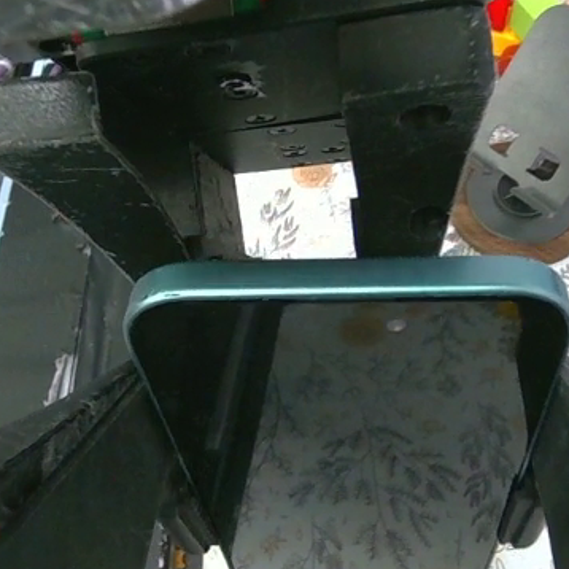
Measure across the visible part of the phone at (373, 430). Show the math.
Actual span ≈ 6.8 cm
Opposite edges: (168, 433), (536, 428)
Apparent span = √((536 - 168)² + (433 - 428)²) = 368 px
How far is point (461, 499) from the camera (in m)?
0.147
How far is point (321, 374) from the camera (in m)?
0.116
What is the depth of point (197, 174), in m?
0.149
